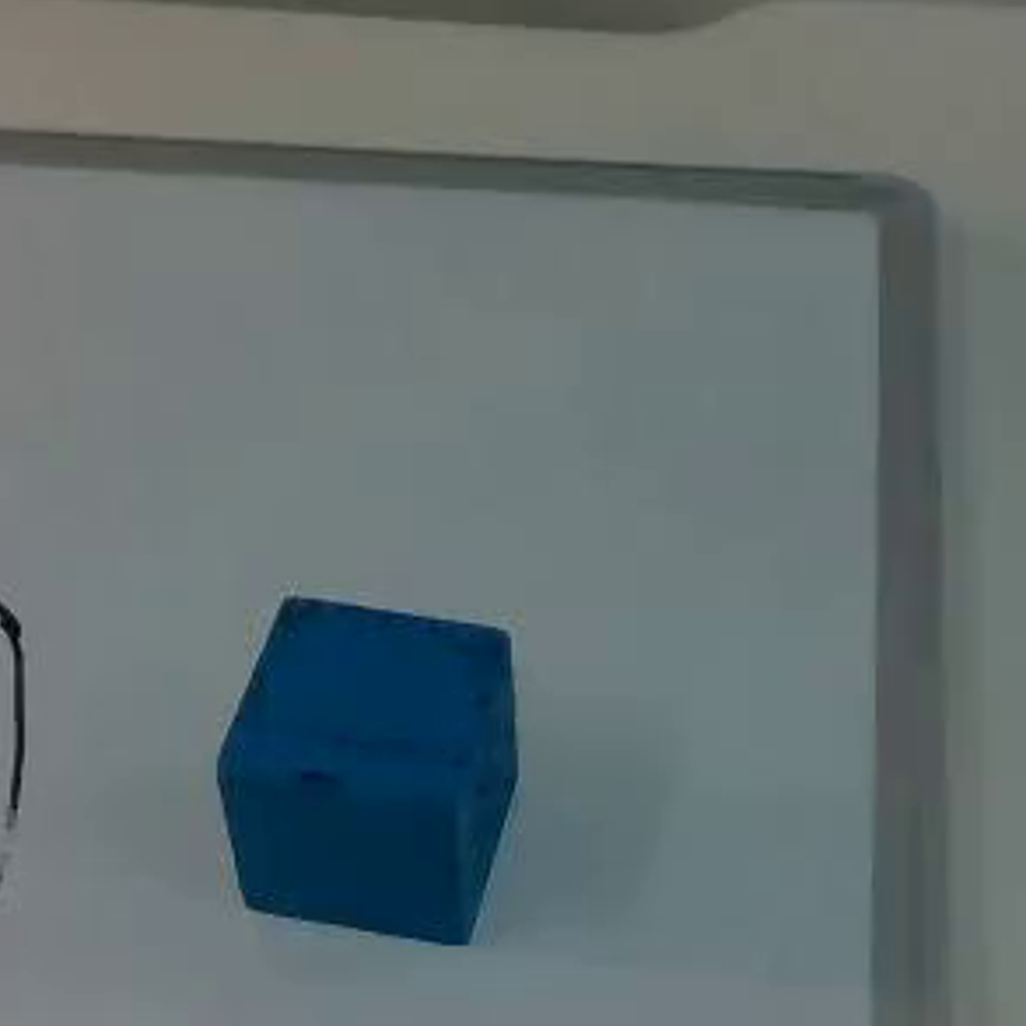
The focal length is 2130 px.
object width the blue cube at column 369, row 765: 6 cm
